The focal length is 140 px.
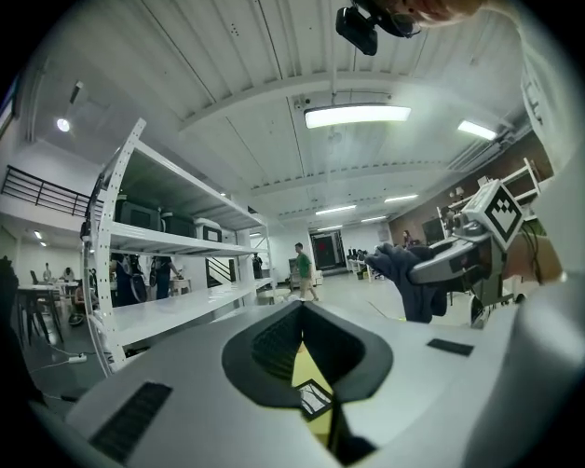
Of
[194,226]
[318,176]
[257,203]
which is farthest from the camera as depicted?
[257,203]

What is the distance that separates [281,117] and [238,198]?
165.2 cm

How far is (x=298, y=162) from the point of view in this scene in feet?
7.668

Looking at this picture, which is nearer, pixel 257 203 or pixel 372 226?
pixel 257 203

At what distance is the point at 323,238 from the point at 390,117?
506.2cm

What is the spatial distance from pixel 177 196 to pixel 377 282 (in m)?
5.284

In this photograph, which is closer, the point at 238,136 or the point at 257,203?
the point at 238,136

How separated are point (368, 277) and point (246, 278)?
4533 millimetres

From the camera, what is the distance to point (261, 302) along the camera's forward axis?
2.232 meters

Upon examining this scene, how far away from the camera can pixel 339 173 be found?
8.850 feet

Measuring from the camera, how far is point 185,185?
2.707ft

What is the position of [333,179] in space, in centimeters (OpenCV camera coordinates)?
(85.1, -112.5, 271.4)

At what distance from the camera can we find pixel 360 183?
3.264 meters

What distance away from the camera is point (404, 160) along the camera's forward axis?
7.727ft

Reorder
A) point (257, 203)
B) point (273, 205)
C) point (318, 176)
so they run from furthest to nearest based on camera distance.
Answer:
point (273, 205)
point (257, 203)
point (318, 176)

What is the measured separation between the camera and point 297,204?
13.712 feet

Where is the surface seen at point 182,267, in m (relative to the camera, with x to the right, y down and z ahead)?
(-3.264, 0.983, 3.489)

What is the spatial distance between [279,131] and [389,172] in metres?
2.408

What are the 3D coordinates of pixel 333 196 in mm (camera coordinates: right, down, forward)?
(1196, -1093, 3886)

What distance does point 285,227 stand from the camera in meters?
5.589

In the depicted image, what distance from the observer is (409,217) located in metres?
4.706

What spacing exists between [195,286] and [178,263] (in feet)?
2.977

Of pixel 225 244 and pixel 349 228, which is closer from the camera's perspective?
pixel 225 244
